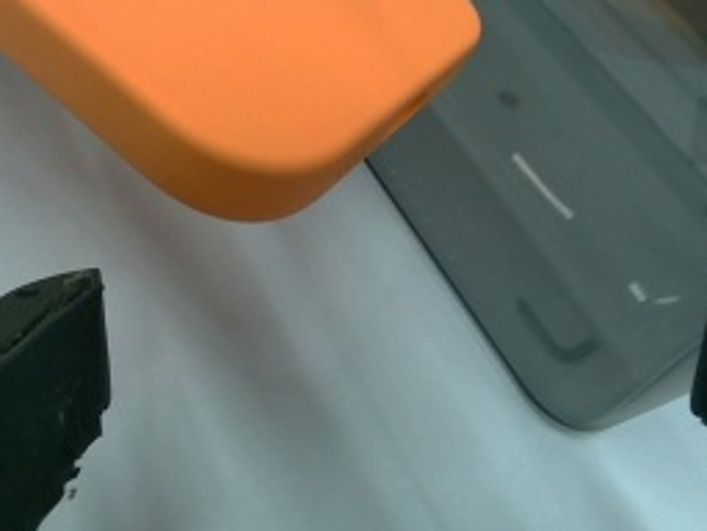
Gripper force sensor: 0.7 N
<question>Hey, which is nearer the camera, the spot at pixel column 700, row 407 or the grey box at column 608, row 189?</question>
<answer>spot at pixel column 700, row 407</answer>
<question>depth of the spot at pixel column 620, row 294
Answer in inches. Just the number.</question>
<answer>7.8</answer>
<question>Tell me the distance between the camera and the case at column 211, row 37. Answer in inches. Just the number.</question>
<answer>2.8</answer>
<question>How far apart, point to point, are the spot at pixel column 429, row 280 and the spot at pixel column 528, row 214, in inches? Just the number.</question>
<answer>2.1</answer>
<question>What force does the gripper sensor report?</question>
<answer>The gripper force sensor reports 0.7 N.</answer>
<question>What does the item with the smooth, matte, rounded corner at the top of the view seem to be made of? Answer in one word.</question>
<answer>Plastic</answer>
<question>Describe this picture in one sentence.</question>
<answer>A close-up view shows a rounded orange object above a pale surface, next to a dark grey, glossy, see-through-looking object with rounded corners, with dark gripper fingers at the left and right edges.</answer>
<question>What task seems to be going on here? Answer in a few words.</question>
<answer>Possibly picking up or placing an object</answer>
